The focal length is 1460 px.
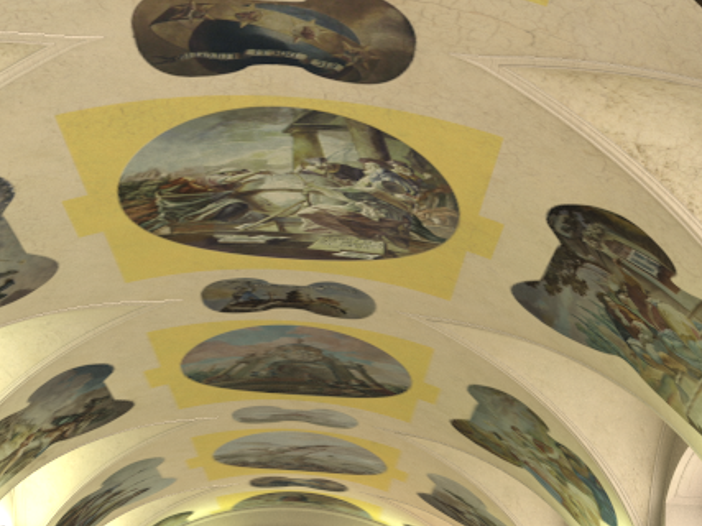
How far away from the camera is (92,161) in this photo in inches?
595

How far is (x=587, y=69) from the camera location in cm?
1220

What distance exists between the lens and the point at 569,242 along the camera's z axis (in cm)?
1556

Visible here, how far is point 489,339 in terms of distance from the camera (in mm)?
20259

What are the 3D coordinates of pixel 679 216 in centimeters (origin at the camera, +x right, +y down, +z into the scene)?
(298, -41, 1360)

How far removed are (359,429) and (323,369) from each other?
4480 mm

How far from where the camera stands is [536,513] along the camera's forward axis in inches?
1130

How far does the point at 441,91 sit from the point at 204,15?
2298mm

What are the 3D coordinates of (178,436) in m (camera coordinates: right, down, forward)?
(-3.41, 3.41, 28.52)

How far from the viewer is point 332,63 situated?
13258 mm

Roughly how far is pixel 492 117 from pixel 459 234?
10.5ft

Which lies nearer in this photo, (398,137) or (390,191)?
(398,137)

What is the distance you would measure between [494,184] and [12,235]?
5.39 metres

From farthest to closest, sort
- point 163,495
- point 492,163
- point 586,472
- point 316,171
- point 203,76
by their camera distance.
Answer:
point 163,495 → point 586,472 → point 316,171 → point 492,163 → point 203,76

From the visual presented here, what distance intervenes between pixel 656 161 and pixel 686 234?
922mm

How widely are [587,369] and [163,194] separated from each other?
7.08m

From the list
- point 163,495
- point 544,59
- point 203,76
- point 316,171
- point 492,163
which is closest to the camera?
point 544,59

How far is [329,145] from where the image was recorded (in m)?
15.0

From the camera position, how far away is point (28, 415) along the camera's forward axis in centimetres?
2263

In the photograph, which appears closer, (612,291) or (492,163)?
(492,163)

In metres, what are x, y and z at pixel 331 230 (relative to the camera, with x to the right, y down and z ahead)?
(-0.24, -0.37, 17.51)

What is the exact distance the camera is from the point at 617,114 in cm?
1291

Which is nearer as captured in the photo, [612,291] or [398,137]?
[398,137]
